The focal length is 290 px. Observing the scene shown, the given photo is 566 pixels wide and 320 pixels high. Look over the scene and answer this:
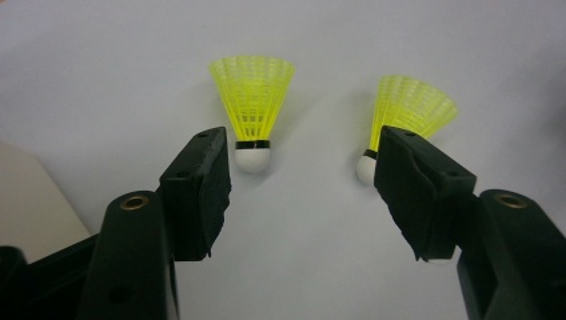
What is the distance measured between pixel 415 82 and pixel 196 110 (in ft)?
0.56

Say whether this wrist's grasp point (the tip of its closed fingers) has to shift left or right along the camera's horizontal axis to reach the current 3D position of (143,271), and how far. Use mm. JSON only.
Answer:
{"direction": "left", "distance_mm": 31}

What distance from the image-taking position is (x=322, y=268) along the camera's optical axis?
0.22 m

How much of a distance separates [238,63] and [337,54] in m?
0.12

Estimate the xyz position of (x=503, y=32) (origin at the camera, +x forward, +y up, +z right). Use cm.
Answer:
(30.0, 13.4, 23.0)

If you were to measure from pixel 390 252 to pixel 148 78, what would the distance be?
9.72 inches

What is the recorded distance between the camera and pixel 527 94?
0.927ft

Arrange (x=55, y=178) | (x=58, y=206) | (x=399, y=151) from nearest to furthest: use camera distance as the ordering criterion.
(x=399, y=151), (x=58, y=206), (x=55, y=178)

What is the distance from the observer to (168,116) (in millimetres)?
239

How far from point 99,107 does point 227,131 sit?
0.347ft

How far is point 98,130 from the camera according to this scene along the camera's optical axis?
0.23 m

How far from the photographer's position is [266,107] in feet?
0.68

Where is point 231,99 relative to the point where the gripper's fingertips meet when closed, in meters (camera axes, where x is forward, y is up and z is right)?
(0.098, 0.039, -0.041)

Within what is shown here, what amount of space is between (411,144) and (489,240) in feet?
0.12

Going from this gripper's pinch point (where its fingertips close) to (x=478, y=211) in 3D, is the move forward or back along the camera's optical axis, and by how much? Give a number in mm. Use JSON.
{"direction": "back", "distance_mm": 36}

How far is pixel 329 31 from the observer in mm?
277

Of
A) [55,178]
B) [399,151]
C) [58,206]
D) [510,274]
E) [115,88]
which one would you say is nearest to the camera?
[510,274]

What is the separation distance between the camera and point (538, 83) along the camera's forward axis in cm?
28.7

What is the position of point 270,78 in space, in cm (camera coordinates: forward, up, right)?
(20.0, 5.7, -0.9)

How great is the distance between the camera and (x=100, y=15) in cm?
25.7

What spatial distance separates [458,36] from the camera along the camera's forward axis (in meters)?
0.29

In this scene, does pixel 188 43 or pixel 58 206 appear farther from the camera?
pixel 188 43

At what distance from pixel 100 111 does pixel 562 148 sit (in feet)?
1.35

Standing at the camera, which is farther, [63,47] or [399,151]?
[63,47]

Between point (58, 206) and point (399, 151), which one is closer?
point (399, 151)

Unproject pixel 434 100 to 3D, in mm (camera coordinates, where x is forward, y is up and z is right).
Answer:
(204, 42, 107)

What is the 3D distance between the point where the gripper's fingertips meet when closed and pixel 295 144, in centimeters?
13.7
